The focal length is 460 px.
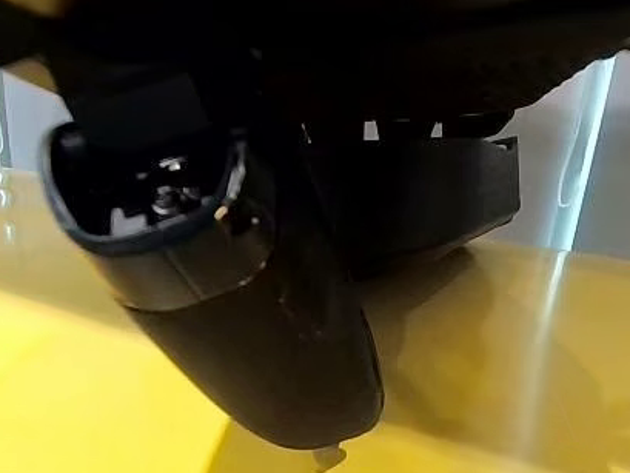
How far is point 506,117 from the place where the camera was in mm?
149

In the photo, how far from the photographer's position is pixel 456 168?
0.158 meters

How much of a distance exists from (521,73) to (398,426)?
0.084 m

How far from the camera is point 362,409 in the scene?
0.077 m

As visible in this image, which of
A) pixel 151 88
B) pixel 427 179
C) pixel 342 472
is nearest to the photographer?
pixel 151 88

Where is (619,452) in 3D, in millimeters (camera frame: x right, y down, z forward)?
(79, 56, 109)

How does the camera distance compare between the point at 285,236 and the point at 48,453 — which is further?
the point at 48,453

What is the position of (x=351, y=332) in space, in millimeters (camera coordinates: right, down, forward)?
(6, 15, 73)

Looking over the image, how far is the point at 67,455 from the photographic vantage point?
107 millimetres

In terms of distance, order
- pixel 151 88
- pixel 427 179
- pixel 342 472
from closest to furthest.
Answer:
pixel 151 88 → pixel 342 472 → pixel 427 179

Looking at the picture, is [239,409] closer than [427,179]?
Yes

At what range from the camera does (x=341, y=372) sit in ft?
0.234

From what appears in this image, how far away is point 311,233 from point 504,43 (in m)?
0.035

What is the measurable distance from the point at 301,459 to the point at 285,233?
0.204 ft

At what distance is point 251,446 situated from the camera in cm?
10.3

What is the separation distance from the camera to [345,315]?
0.072 metres

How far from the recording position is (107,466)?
10.3 cm

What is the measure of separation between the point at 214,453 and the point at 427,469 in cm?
4.8

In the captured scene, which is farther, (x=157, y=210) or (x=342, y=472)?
(x=342, y=472)

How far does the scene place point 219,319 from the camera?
0.060 m

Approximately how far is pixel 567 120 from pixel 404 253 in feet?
1.745

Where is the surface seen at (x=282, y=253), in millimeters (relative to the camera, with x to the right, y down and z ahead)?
(-4, 2, 62)

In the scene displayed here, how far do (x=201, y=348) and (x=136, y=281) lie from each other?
13mm
